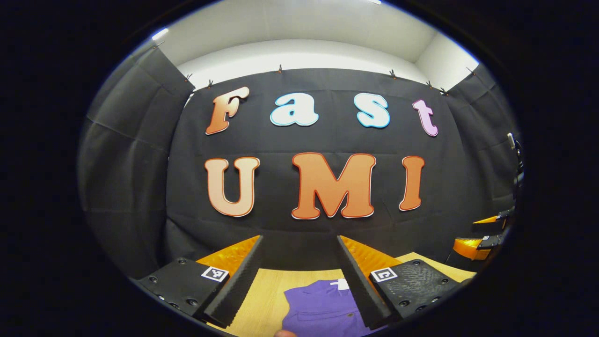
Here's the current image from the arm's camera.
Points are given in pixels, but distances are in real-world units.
[request] How far do you reckon the spot at (x=204, y=120) is from the spot at (x=212, y=91)? Use a full sentence.
[reply] The spot at (x=212, y=91) lies at a distance from the spot at (x=204, y=120) of about 309 mm.
[request] Distance of the spot at (x=268, y=132) from the lens? Use a full sentence.
[reply] In this image, the depth of the spot at (x=268, y=132) is roughly 695 mm.
[request] From where this photo was taken, how far away is the spot at (x=212, y=91)? Use a full sentence.
[reply] Along the camera's viewing axis, the spot at (x=212, y=91) is 817 mm out.
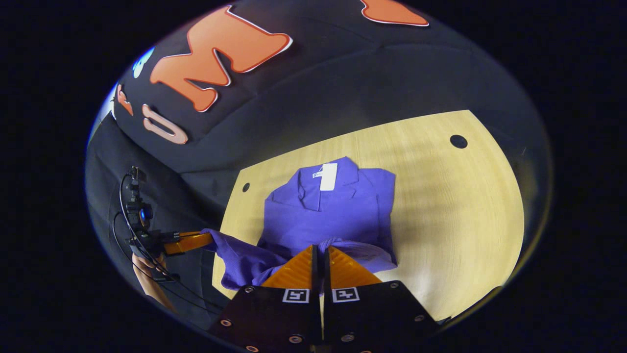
[request] How far do you reckon the spot at (x=325, y=89) is from the spot at (x=320, y=111)? Use a full sentence.
[reply] The spot at (x=320, y=111) lies at a distance from the spot at (x=325, y=89) of about 84 mm.
[request] Distance of the spot at (x=264, y=80) from the lens? Use a full sentence.
[reply] In this image, the depth of the spot at (x=264, y=80) is roughly 273 mm.
[request] From where this photo was taken, how far away is the spot at (x=314, y=171)? Use a full sentence.
[reply] Along the camera's viewing axis, the spot at (x=314, y=171) is 487 mm out.
